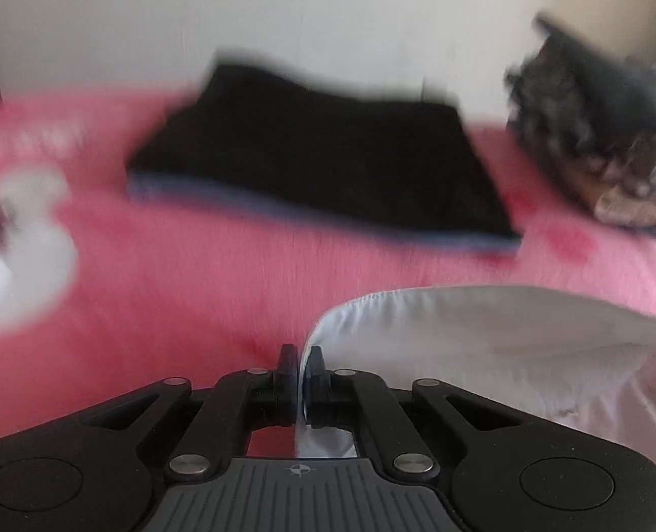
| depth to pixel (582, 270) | 25.2 cm |
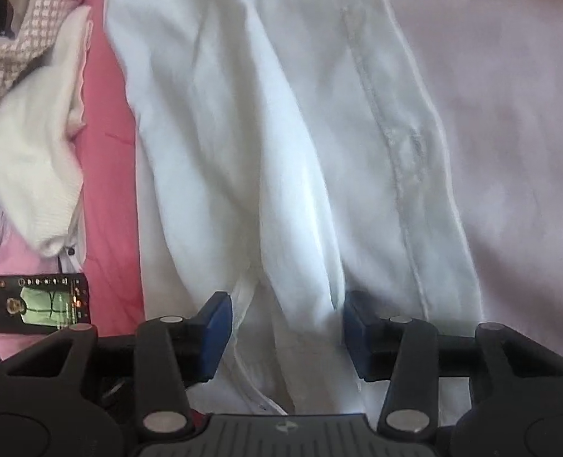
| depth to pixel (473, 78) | 10.8 cm |
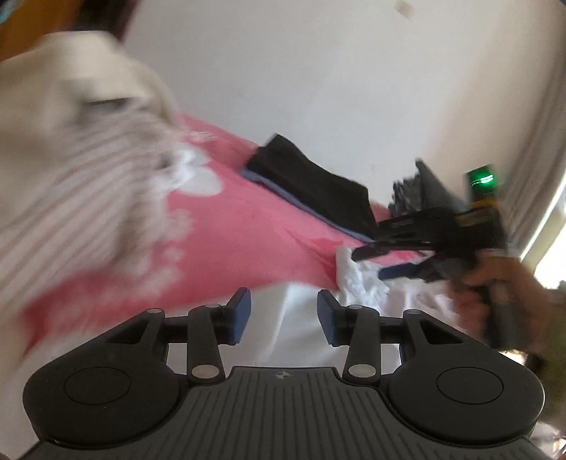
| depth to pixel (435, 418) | 4.0 cm |
